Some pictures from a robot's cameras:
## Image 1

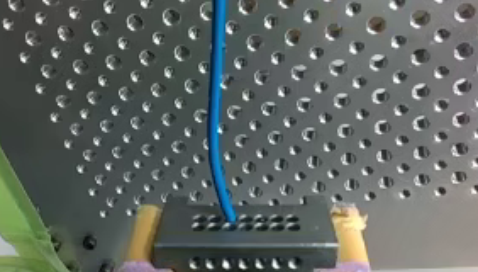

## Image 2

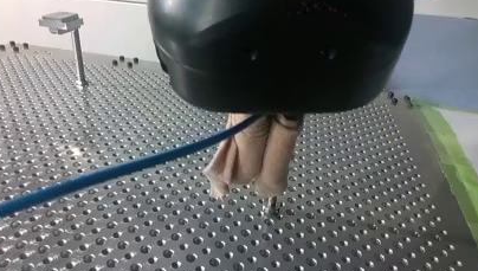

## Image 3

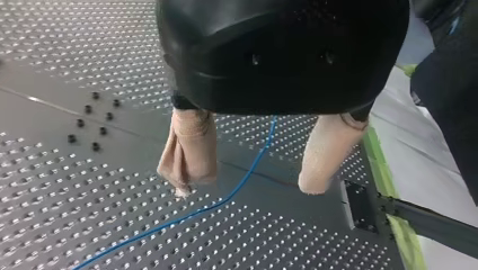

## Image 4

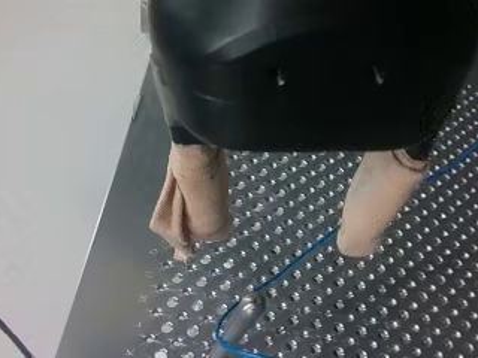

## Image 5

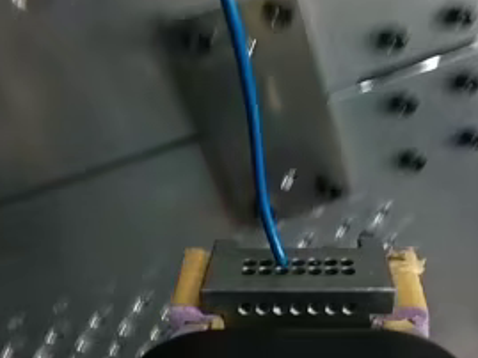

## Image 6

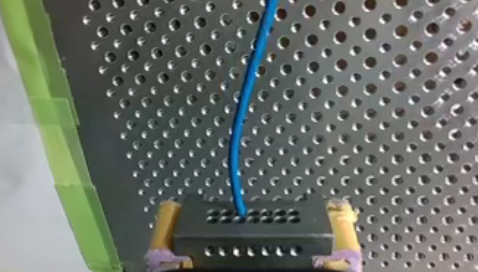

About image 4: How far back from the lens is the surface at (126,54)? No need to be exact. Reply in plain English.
From where the picture was taken, the surface at (126,54) is about 501 millimeters away.

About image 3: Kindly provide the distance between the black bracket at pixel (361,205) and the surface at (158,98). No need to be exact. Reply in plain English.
The actual distance between the black bracket at pixel (361,205) and the surface at (158,98) is close to 398 millimeters.

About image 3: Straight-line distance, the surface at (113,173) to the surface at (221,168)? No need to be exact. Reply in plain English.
As the crow flies, the surface at (113,173) to the surface at (221,168) is 158 millimeters.

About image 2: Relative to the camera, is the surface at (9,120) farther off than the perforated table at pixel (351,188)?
Yes.

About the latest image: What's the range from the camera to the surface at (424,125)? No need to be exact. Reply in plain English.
The distance between the camera and the surface at (424,125) comes out to 330 millimeters.

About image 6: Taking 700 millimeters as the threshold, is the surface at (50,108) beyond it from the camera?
No.

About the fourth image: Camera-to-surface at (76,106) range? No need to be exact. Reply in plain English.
Looking through the camera, the surface at (76,106) is about 452 millimeters away.

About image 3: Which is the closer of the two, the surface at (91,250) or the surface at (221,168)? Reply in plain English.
The surface at (91,250) and the surface at (221,168) differ in depth, and the closer of them is the surface at (91,250).

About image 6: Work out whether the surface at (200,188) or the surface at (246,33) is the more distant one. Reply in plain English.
Of the surface at (200,188) and the surface at (246,33), the camera is farther from the surface at (200,188).

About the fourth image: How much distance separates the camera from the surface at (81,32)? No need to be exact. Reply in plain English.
The camera is separated from the surface at (81,32) by 511 millimeters.

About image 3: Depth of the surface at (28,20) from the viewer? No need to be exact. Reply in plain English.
The image puts the surface at (28,20) at a depth of 545 millimeters.

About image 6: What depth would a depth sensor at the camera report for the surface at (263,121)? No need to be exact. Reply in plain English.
The scene depth at the surface at (263,121) is 358 millimeters.

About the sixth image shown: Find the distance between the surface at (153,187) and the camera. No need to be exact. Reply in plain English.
The z-distance from the camera to the surface at (153,187) is 413 millimeters.

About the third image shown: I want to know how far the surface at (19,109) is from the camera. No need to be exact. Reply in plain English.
Judging by eye, the surface at (19,109) is 436 millimeters from the camera.

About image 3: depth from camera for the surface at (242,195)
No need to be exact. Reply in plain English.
In camera coordinates, the surface at (242,195) has a depth of 510 millimeters.

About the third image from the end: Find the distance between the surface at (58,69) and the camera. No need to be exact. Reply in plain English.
The surface at (58,69) appears at a camera distance of 474 millimeters.

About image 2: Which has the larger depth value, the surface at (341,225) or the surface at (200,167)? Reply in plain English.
Of the pair the surface at (341,225) and the surface at (200,167), the one farther out is the surface at (200,167).

